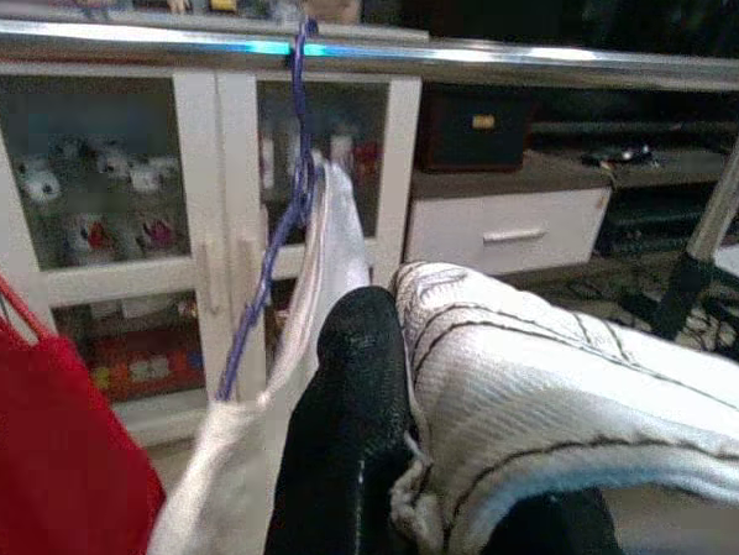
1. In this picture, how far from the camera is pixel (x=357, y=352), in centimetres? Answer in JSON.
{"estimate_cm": 6.8}
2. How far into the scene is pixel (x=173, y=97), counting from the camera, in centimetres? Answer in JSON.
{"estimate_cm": 74.5}
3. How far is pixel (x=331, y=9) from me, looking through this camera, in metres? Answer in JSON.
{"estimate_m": 1.005}
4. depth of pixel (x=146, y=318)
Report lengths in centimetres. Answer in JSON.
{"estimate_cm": 97.2}
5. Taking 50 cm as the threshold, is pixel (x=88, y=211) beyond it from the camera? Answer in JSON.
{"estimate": true}
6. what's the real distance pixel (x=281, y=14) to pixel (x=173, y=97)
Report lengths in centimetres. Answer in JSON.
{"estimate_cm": 20.9}
